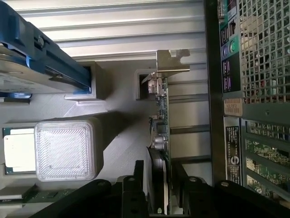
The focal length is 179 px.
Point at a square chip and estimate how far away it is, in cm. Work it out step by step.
Position in the image: (17, 149)
Endpoints: (18, 128), (19, 172)
Span in the image = sqrt((19 - 18)^2 + (172 - 128)^2) = 44 px
True span ≈ 5.2 cm
Depth = focal length * true span / span in the image = 179 * 5.2 / 44 = 21.2 cm
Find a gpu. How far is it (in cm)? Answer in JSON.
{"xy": [161, 131], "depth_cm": 14.8}
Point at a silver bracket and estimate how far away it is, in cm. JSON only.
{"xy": [173, 61], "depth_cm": 10.0}
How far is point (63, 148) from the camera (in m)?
0.079
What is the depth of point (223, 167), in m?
0.211
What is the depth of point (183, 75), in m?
0.223
